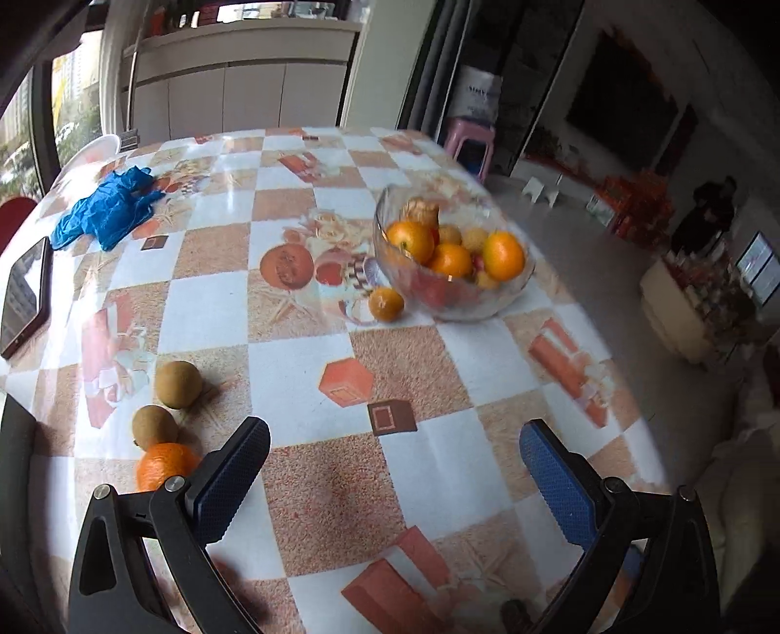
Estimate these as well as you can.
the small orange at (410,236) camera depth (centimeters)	18.5
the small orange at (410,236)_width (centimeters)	3.2
